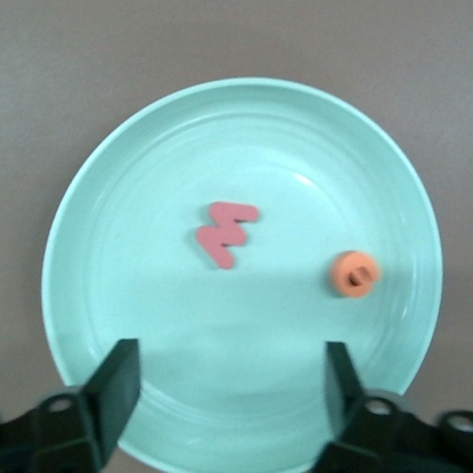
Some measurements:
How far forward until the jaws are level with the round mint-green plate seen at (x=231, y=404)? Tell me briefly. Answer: Roughly 6.5 cm.
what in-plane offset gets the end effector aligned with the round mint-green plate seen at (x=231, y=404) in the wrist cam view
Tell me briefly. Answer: It needs 0.6 cm to the left and 5.6 cm down.
